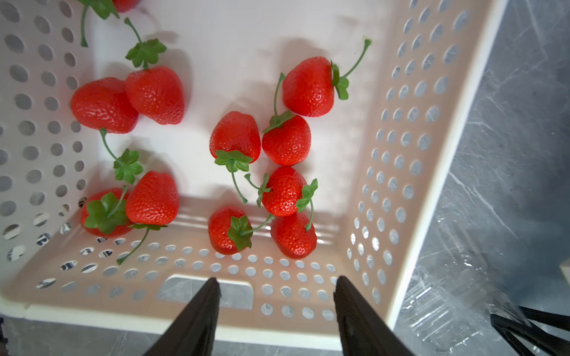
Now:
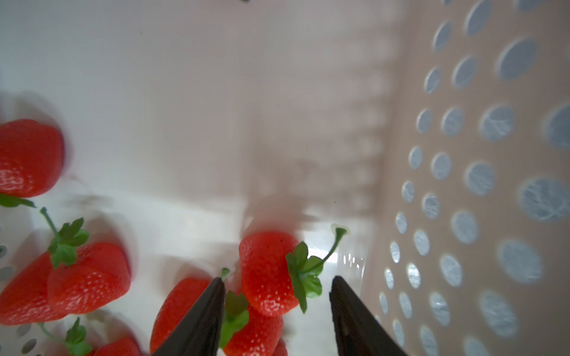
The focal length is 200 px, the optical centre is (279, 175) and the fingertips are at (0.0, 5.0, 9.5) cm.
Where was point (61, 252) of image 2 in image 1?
[142, 54]
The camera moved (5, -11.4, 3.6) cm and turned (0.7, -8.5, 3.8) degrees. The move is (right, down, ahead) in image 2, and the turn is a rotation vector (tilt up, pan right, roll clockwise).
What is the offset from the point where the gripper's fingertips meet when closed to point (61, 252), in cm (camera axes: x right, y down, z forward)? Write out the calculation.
Same point in image 1: (142, 54)
Lens distortion: small
Corrected for the turn = (142, 54) rotated by (-0.7, 8.5, -3.8) degrees = (176, 75)
Shift in y = 75 − 252 = -177 px
Pixels from centre = 75 − 175 = -100 px
Depth = (focal length × move down − pixels from centre × move ahead) / shift = (200 × (-11.4) − (-100) × 3.6) / (-177) = (-2280 − (-360)) / (-177) = -1920 / (-177) = 10.8 cm
Right of the camera ≈ -11.8 cm
Down from the camera ≈ 3.9 cm
From the fingertips = (right, down, depth) − fingertips = (-11.8, 3.9, 10.8) − (0.0, 5.0, 9.5) = (-11.8, -1.1, 1.3) cm
Would the fingertips close on that exact spot? no
